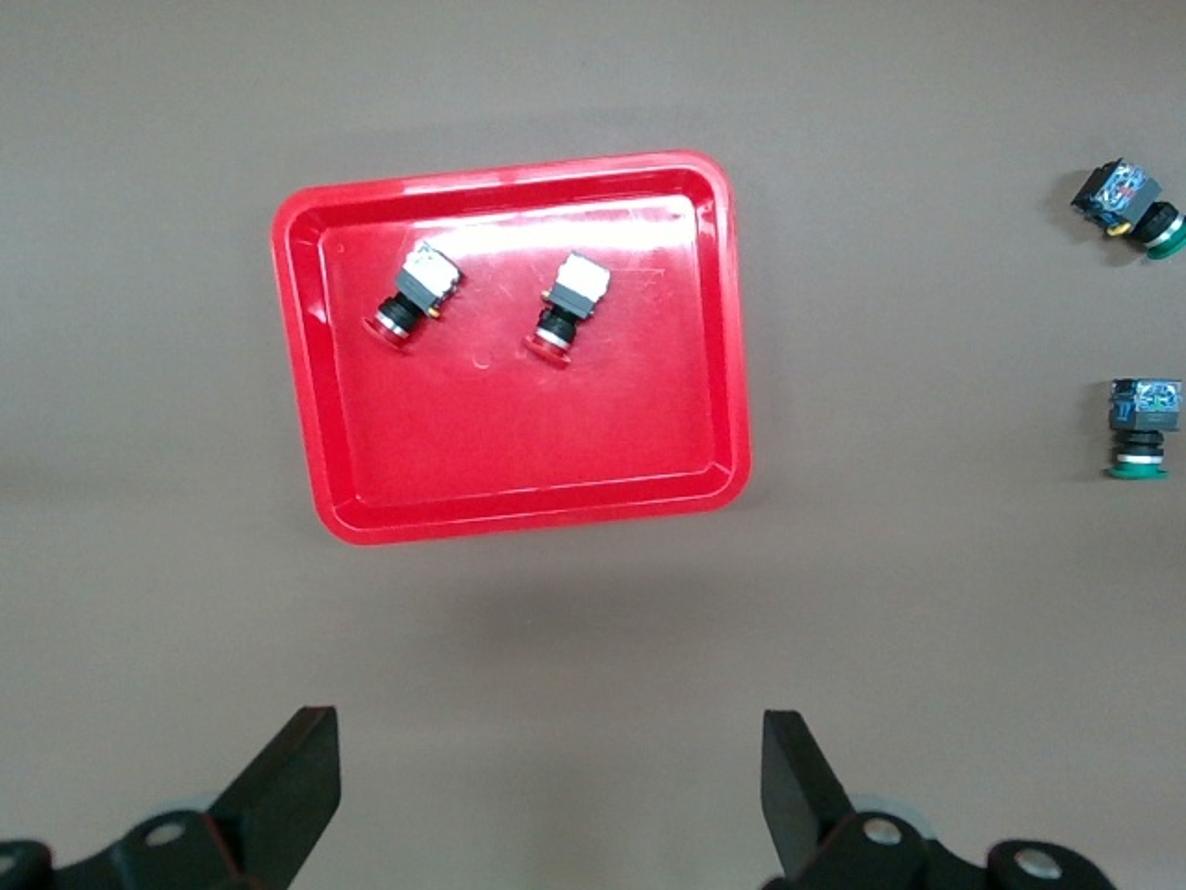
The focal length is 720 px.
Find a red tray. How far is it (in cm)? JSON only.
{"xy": [451, 434], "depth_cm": 56.1}
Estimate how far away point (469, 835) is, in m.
0.62
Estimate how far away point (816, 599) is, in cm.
59.0
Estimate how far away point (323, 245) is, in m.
0.54
